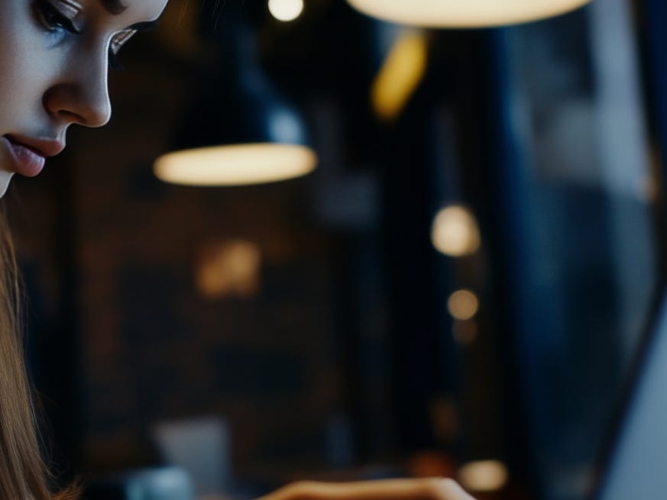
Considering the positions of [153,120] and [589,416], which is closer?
[589,416]

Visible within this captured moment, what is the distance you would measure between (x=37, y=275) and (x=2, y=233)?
251 inches

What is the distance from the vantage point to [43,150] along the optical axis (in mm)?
1064

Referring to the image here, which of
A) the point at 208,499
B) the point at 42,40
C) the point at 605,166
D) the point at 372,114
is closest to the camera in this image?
the point at 42,40

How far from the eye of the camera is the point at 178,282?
26.0 feet

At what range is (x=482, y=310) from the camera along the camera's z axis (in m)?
5.11

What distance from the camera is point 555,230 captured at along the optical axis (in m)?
4.52

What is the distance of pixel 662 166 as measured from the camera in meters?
2.80

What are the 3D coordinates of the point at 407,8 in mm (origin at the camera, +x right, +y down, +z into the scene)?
(151, -506, 2513)

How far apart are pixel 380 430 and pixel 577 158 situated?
4.14 metres

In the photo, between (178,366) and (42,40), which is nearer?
(42,40)

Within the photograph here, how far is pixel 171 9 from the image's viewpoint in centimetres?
484

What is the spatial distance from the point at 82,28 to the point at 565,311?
3682 millimetres

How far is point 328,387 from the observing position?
8.29 meters

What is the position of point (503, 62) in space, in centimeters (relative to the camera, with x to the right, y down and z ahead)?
(64, -71, 460)

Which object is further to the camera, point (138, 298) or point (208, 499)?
point (138, 298)

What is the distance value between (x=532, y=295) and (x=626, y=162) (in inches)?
25.4

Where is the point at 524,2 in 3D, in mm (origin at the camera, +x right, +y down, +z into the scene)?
(390, -512, 2515)

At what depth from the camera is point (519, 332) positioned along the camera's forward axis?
4.43 metres

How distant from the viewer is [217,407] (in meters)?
7.95

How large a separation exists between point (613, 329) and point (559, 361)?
11.0 inches

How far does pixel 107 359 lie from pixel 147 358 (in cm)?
28

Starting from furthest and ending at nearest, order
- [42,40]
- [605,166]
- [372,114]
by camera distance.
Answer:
[372,114] > [605,166] > [42,40]
